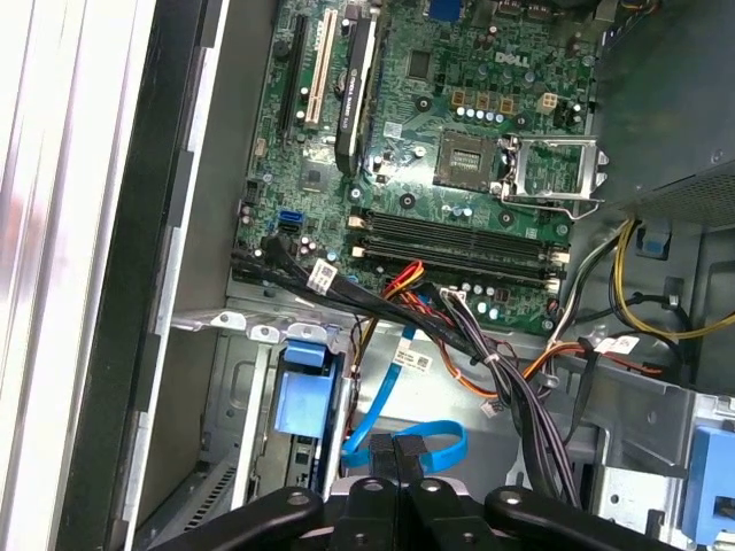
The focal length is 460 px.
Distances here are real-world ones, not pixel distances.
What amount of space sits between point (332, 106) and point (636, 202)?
221 mm

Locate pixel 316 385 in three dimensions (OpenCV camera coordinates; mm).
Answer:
(-21, 45, 198)

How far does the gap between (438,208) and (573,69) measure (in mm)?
151

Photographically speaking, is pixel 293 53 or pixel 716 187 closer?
pixel 716 187

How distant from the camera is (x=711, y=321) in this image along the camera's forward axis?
13.23 inches

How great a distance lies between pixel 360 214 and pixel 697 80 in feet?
0.680

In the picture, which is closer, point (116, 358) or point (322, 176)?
point (116, 358)

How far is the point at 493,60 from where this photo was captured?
0.345 m

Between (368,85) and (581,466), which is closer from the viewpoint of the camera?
(368,85)

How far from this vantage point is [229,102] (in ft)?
0.880

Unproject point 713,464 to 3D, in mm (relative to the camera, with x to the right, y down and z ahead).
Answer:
(143, 75, 184)

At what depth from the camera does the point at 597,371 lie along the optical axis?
264 millimetres

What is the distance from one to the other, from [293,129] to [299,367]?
0.681 ft

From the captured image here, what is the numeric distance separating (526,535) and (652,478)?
126mm

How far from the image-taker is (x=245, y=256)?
301 millimetres

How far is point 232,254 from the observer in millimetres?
308

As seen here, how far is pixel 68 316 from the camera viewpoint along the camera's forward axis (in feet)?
1.162

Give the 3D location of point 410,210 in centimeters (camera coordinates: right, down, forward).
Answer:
(3.4, -5.2, 34.1)

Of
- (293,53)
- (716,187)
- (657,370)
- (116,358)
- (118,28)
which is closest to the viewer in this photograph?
(116,358)

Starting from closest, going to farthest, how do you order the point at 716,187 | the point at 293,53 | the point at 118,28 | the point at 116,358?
the point at 116,358
the point at 716,187
the point at 293,53
the point at 118,28

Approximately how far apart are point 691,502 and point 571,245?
0.203m

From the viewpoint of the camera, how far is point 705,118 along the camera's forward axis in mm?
228

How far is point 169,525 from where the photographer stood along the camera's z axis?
0.242 metres
